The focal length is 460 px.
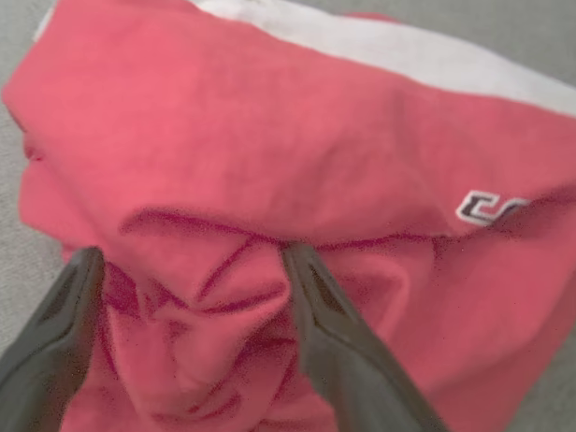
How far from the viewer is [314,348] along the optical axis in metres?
0.085

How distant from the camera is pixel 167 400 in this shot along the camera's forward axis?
0.101m

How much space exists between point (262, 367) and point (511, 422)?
0.093 m

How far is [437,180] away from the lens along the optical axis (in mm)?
138

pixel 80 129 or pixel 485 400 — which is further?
pixel 485 400

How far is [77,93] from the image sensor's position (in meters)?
0.114

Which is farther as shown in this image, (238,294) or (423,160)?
(423,160)

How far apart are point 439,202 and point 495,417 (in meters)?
0.062

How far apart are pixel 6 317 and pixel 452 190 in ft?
0.491

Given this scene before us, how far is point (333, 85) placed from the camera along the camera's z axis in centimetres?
13.3

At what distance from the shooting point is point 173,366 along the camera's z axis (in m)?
0.102

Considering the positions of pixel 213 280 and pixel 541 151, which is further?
pixel 541 151

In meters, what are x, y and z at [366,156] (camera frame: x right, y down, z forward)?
(0.019, -0.015, 0.120)

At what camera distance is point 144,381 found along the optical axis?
0.102 metres

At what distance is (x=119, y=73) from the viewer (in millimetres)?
117

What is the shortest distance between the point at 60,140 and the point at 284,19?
96 millimetres

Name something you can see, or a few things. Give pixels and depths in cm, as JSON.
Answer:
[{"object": "garment", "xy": [303, 134], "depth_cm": 11.6}]

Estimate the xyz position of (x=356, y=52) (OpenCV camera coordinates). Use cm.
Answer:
(2.3, -5.7, 16.9)
